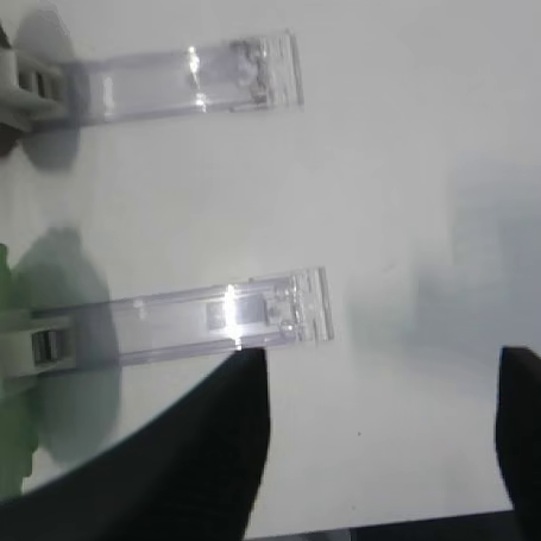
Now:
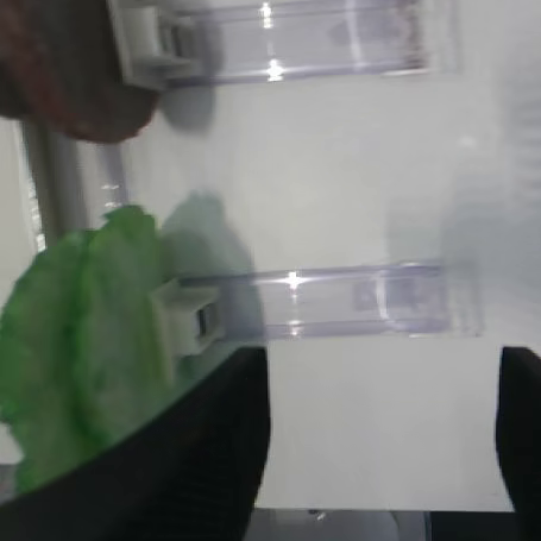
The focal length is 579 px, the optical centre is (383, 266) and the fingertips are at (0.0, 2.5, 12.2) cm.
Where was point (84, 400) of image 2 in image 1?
out of view
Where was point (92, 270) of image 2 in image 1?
out of view
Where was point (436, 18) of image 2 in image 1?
[279, 61]
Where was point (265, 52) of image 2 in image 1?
[128, 96]
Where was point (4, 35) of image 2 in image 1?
out of view
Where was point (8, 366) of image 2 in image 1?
out of view
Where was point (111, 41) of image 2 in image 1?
out of view
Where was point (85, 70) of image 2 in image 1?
out of view
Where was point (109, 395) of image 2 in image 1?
out of view
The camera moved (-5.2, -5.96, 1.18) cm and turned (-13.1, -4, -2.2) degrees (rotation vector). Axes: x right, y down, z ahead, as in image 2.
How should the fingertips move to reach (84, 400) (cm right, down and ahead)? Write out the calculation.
Match in image 1: out of view, so can't triangulate
Depth by eye ≈ 20.5 cm
Right of the camera = (x - centre x) × depth / focal length = (84 - 383) × 20.5 / 579 = -10.6 cm
Down from the camera = (y - centre y) × depth / focal length = (400 - 266) × 20.5 / 579 = 4.7 cm
From the fingertips = (right, down, depth) - fingertips = (-10.6, 4.7, 20.5) - (0.0, 2.5, 12.2) = (-10.6, 2.2, 8.3) cm
Is that point where the fingertips would close? no
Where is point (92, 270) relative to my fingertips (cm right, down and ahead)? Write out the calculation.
Match in image 1: out of view, so can't triangulate
Depth by eye ≈ 21.1 cm
Right of the camera = (x - centre x) × depth / focal length = (92 - 383) × 21.1 / 579 = -10.6 cm
Down from the camera = (y - centre y) × depth / focal length = (270 - 266) × 21.1 / 579 = 0.1 cm
From the fingertips = (right, down, depth) - fingertips = (-10.6, 0.1, 21.1) - (0.0, 2.5, 12.2) = (-10.6, -2.4, 8.9) cm
Is that point where the fingertips would close? no
